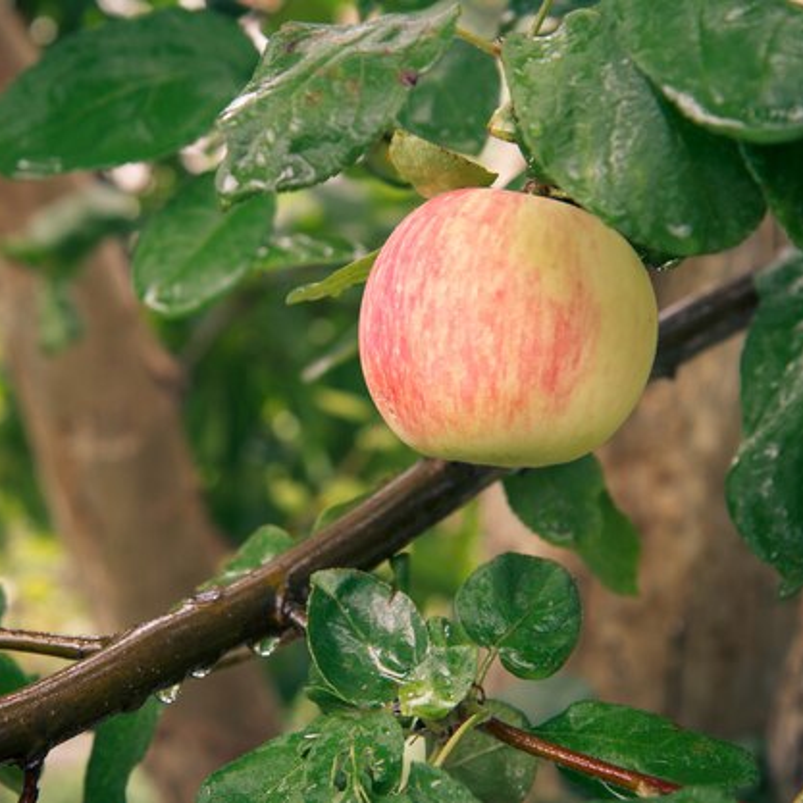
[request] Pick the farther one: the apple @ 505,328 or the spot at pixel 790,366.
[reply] The spot at pixel 790,366
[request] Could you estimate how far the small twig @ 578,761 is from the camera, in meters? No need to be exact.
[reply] ~0.46 m
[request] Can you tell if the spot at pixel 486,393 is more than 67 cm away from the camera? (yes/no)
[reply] No
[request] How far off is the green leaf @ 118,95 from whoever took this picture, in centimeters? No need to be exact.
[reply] ~61 cm
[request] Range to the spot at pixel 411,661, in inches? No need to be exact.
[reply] ~19 in
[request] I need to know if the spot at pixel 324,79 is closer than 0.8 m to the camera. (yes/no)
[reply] Yes
